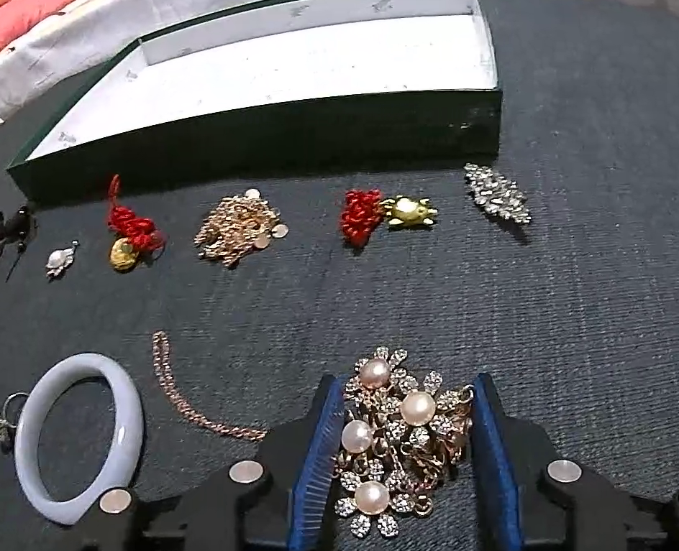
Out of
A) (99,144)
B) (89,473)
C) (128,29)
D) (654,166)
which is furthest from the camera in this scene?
(128,29)

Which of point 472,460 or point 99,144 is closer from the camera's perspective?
point 472,460

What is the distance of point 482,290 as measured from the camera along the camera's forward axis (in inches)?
5.85

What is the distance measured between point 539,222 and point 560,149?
5.5cm

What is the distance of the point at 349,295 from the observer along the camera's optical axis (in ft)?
0.523

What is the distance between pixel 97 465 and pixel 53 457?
0.027 m

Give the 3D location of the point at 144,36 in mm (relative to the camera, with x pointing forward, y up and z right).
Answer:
(375, 239, -209)

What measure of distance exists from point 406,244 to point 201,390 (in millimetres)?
94

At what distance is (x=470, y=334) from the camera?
0.457 feet

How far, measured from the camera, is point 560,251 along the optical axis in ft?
0.496

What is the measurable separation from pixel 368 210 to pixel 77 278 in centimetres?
15.7

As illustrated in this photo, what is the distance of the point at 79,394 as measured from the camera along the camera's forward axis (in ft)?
0.522

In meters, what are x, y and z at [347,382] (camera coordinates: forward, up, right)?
(0.138, -0.034, 0.002)

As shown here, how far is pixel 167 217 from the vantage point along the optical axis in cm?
21.6

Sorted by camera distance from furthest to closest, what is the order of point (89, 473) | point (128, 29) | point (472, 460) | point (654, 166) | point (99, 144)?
point (128, 29) > point (99, 144) > point (654, 166) > point (89, 473) > point (472, 460)

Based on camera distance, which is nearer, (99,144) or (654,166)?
(654,166)

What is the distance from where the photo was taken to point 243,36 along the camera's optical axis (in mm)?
364

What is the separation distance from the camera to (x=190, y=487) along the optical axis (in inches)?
4.96

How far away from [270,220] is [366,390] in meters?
0.092

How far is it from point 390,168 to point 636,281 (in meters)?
0.118

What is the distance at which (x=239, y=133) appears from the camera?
0.668 ft

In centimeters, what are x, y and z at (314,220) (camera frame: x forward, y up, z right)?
(18.9, 2.4, -1.1)

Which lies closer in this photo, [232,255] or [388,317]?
[388,317]
